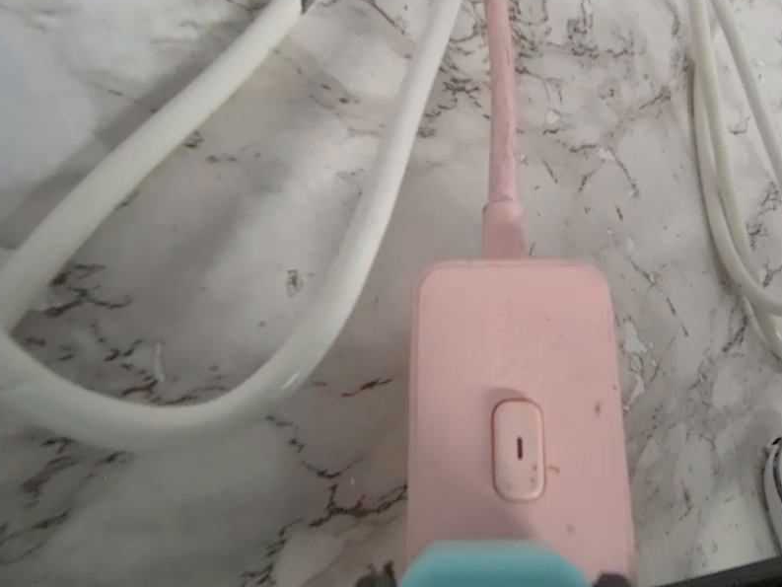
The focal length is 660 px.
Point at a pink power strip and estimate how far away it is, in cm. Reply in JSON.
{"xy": [514, 440], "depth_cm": 12.1}
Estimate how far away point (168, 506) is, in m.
0.124
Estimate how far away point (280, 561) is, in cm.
13.5
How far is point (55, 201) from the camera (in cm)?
12.4
